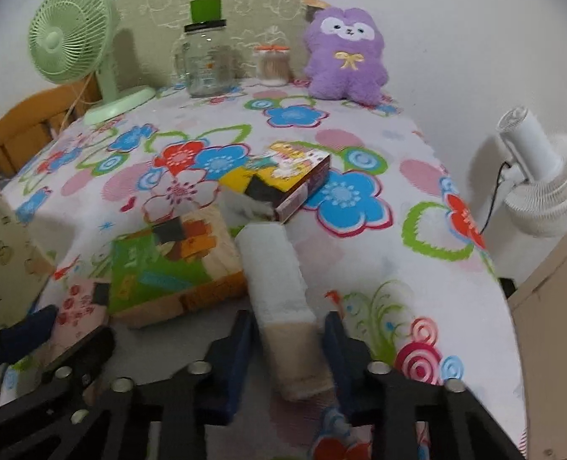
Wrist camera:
sensor-to-pixel (171, 47) distance	436 mm
depth order pixel (266, 235) vs pixel (362, 76) - farther	pixel (362, 76)
distance between pixel (498, 297) and pixel (242, 308)	172 mm
depth at pixel (418, 199)	197 mm
pixel (447, 204) behind pixel (242, 308) (depth)	67 mm
pixel (498, 297) depth	129 mm
measured distance pixel (418, 199) to pixel (171, 47)	585 mm
